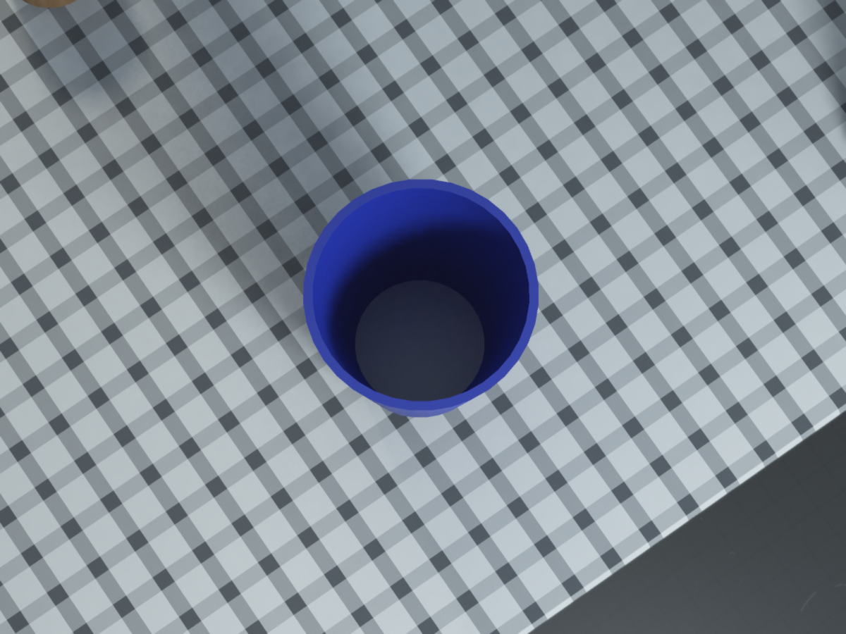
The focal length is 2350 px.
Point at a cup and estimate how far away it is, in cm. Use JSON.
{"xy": [421, 296], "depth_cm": 84.8}
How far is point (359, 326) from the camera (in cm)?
84.6
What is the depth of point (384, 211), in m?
0.769
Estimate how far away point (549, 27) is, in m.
0.870
